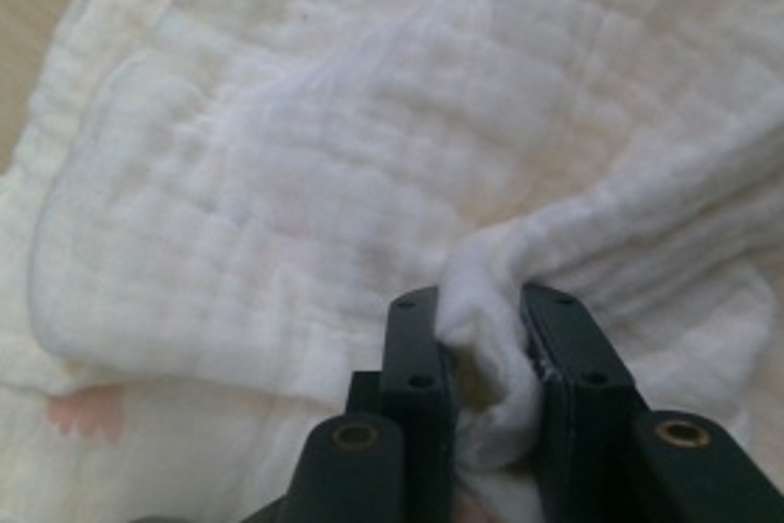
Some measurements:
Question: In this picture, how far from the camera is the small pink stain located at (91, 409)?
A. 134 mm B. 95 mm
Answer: B. 95 mm

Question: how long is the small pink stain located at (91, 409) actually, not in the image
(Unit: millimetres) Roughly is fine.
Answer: 12 mm

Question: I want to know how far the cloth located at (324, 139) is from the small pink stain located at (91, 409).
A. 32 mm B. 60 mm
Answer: B. 60 mm

